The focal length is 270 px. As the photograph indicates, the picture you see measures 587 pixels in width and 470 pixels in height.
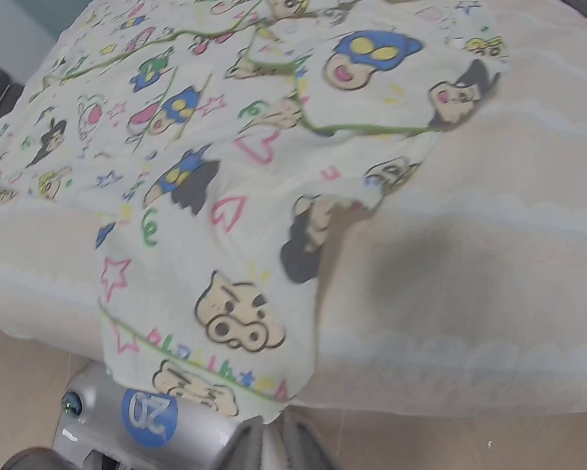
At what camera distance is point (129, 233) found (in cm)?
14.7

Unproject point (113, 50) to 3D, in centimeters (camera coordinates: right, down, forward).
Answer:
(-20.5, -23.1, 25.4)

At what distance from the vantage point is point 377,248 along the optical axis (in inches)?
5.20

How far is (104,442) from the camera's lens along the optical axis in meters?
0.276

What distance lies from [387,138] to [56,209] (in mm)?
268

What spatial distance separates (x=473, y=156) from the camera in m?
0.141

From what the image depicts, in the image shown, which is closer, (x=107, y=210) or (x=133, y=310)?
(x=133, y=310)

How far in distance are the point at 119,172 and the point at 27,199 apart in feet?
0.500

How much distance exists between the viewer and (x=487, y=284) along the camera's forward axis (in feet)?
0.383

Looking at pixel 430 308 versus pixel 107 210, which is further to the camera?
pixel 107 210

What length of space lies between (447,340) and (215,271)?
0.383 ft

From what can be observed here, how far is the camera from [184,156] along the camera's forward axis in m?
0.165

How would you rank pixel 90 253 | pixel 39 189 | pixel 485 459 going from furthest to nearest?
pixel 485 459
pixel 39 189
pixel 90 253

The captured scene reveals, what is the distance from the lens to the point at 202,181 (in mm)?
146

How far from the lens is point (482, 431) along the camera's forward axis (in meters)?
0.393

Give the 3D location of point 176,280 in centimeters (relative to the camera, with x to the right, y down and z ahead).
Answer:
(-6.1, 2.3, 13.3)

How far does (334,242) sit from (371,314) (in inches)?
1.56

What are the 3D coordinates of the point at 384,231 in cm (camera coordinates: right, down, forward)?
(4.6, -0.2, 13.4)

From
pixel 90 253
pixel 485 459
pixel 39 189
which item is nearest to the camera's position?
pixel 90 253

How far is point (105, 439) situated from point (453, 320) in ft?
1.554

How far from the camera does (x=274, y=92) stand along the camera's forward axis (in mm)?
178

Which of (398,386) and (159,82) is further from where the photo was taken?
(159,82)
